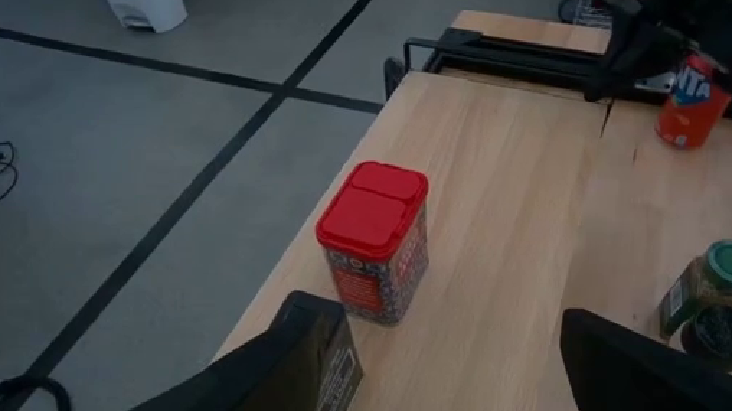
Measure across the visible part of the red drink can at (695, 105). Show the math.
Real span ≈ 6.5 cm
Edge pixels: (672, 93), (721, 118)
Span in pixels = √((721 − 672)² + (118 − 93)²) = 55 px
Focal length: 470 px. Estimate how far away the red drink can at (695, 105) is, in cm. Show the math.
Distance from the camera = focal length × real span ÷ span in pixels = 470 × 6.5 ÷ 55 = 55.5 cm
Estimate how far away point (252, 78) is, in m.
2.213
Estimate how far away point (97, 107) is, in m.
2.151
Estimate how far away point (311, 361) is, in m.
0.095
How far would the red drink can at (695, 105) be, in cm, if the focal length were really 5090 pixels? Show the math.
Distance from the camera = focal length × real span ÷ span in pixels = 5090 × 6.5 ÷ 55 = 601.5 cm
